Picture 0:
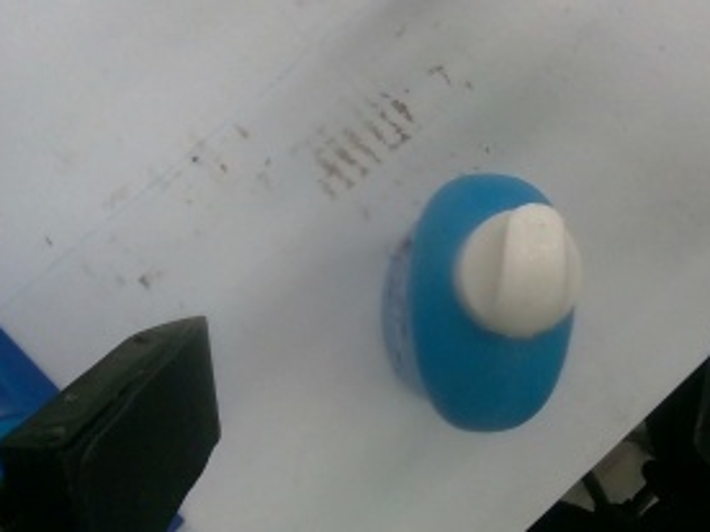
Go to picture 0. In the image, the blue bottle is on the right.
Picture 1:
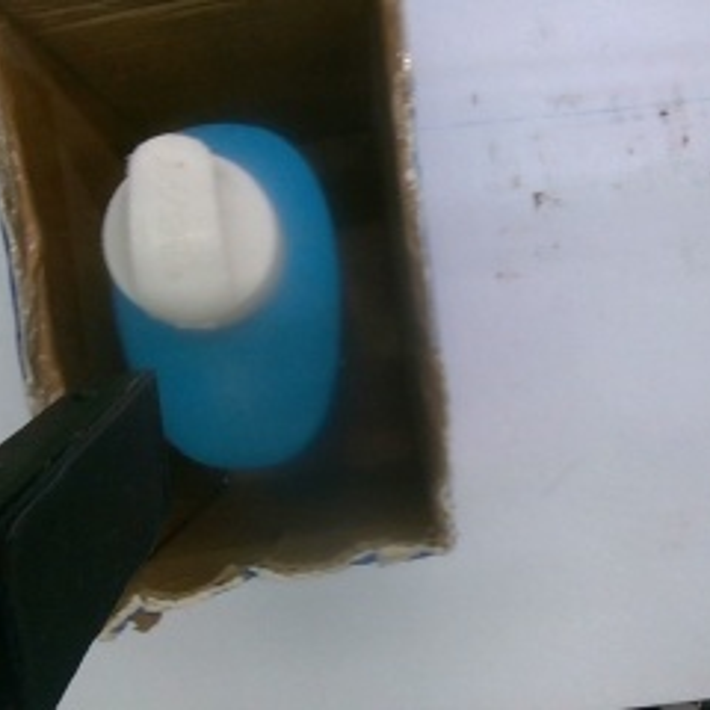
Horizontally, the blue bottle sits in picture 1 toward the left.
